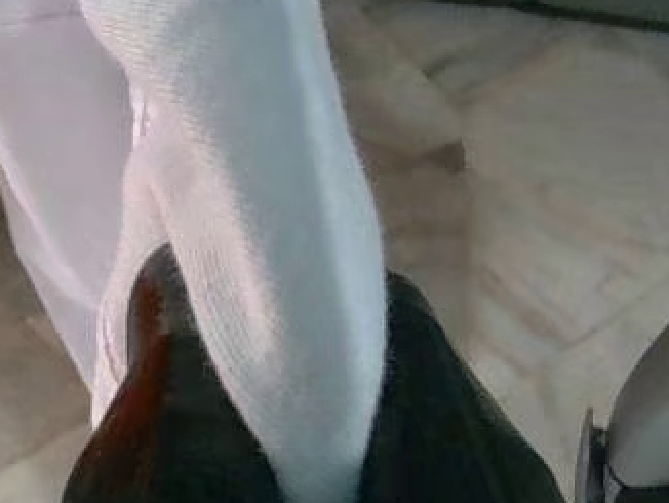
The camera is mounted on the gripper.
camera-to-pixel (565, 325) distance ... 88.9 centimeters
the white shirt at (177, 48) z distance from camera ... 5.8 centimeters
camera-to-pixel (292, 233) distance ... 6.1 centimeters
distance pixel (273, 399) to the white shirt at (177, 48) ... 2.7 centimeters
